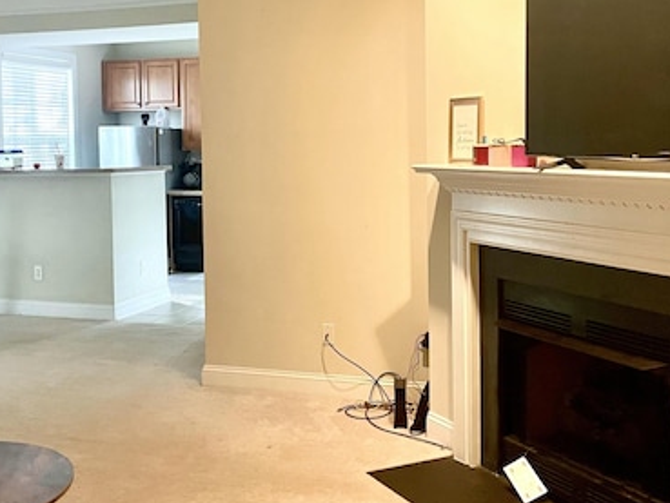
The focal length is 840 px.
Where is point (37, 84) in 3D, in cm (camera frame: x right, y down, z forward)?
(-299, -168, 826)

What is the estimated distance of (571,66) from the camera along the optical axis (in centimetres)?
280

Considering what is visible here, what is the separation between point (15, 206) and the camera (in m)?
6.71

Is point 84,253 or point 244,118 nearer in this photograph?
point 244,118

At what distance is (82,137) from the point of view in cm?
905

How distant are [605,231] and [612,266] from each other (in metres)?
0.11

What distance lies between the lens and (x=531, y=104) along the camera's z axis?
2990 mm

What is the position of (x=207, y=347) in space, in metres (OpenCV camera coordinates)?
(-0.72, 0.54, 4.75)

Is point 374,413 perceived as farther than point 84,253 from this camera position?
No

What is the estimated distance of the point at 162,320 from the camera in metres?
6.46

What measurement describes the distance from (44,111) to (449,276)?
598 centimetres

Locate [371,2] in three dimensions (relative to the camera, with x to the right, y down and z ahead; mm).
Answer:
(183, -1260, 4185)

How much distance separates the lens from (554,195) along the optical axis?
291cm

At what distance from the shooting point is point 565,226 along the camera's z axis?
2.93m

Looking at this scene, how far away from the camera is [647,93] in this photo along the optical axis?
2.52 m

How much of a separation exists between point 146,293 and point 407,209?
334cm

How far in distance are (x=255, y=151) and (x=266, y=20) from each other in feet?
2.29

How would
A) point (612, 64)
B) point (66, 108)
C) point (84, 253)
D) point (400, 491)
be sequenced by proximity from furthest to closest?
point (66, 108) → point (84, 253) → point (400, 491) → point (612, 64)

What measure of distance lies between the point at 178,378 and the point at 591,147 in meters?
2.95

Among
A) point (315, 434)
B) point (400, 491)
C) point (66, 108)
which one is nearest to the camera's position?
point (400, 491)

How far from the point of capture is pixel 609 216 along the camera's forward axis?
9.01 ft

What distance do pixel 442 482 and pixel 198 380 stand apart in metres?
1.89
